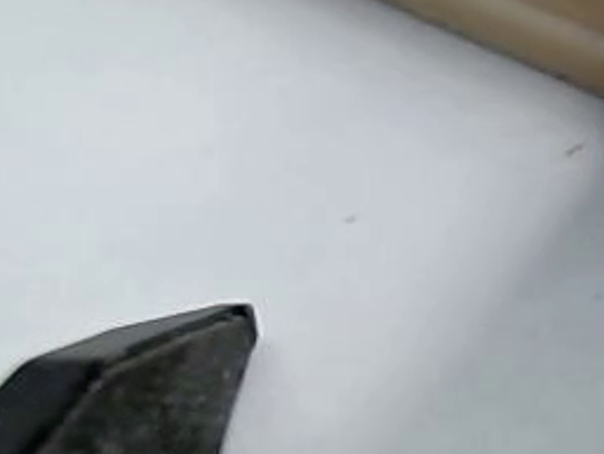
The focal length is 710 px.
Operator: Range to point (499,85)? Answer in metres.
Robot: 0.118 m
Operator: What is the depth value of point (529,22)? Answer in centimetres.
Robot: 11.1 cm
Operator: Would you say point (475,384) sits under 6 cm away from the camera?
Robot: nope
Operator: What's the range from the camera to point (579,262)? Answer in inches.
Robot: 3.9 in
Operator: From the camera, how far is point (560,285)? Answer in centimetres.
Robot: 9.8 cm
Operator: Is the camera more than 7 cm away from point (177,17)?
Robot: yep
